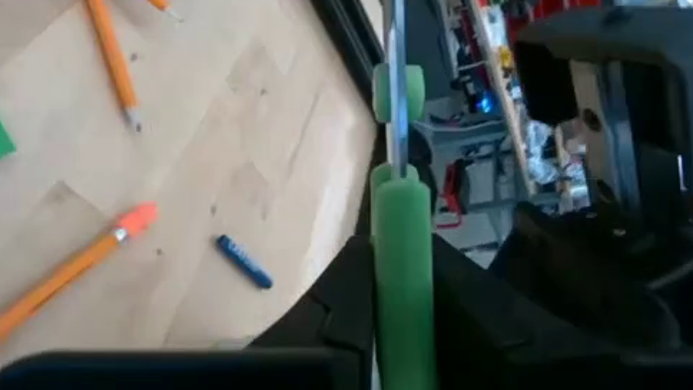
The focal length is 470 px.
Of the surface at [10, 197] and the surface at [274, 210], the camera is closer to the surface at [10, 197].
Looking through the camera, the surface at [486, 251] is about 380 centimetres away.
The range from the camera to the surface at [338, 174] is 45 centimetres.
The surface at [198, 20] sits 30 centimetres from the camera.
